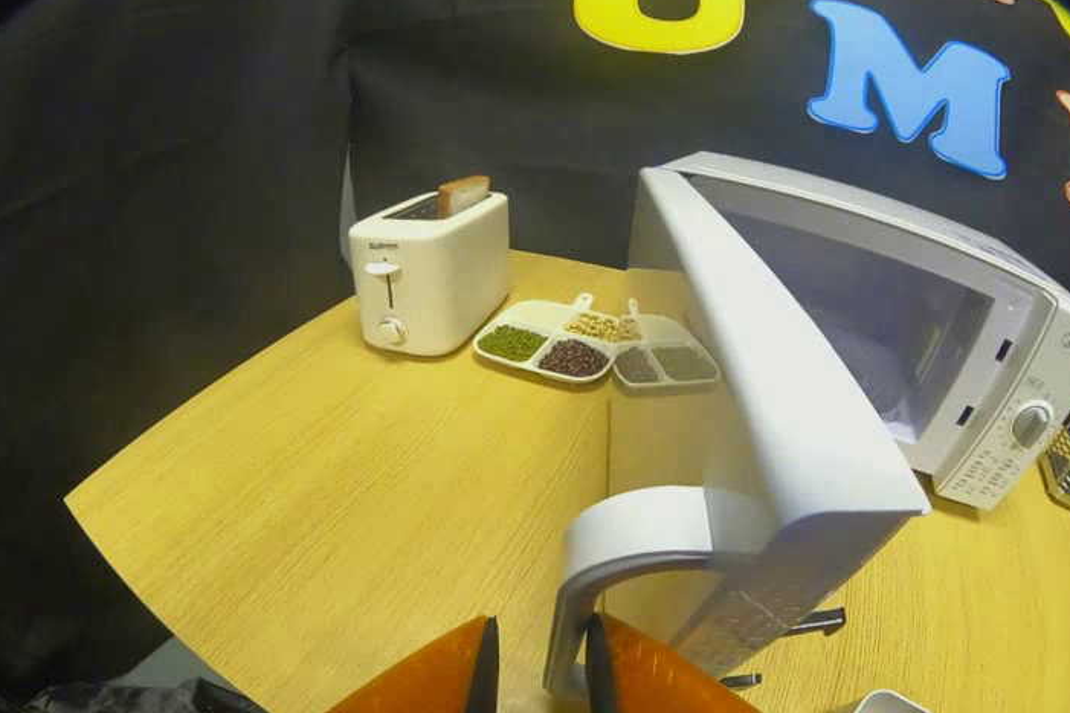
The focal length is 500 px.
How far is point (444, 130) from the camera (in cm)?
74.5
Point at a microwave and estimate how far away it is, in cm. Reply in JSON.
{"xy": [968, 344], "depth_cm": 29.5}
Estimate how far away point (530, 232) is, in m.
0.82
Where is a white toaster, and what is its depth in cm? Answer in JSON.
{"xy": [432, 264], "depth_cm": 44.7}
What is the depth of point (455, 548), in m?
0.33
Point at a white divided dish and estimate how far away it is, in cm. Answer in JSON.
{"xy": [541, 318], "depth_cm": 58.8}
